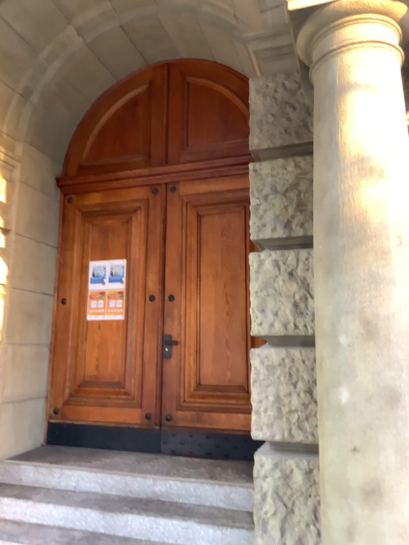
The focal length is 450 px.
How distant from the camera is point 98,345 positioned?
446 centimetres

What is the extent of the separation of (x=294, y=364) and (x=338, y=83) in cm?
129

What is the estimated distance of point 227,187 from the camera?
14.2 ft

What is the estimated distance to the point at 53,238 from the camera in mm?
4727

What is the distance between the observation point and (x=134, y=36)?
4.27 m

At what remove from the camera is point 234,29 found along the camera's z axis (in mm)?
2609

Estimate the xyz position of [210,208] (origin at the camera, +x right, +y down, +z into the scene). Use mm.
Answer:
(70, -556, 4336)

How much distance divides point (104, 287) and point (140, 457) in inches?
64.7

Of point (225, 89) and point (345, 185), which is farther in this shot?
point (225, 89)

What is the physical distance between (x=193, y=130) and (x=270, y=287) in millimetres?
2675

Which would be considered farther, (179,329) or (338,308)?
(179,329)

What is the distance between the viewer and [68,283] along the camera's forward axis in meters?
4.66

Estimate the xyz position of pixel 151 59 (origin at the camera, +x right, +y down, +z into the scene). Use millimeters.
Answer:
(-556, -2199, 4801)

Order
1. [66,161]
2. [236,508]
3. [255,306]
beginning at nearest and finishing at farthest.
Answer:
[255,306] < [236,508] < [66,161]

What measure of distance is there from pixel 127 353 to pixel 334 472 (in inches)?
120

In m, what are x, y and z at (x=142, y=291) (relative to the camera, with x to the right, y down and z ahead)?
(-0.59, 0.24, 4.41)

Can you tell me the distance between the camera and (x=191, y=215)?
439cm

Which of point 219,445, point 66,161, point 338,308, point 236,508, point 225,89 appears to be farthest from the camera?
point 66,161

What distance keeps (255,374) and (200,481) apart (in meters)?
1.45

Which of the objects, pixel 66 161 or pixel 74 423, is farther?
pixel 66 161

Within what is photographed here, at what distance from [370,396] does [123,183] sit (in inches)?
143

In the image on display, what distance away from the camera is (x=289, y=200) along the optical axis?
2.41 meters

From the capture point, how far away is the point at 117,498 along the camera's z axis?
129 inches
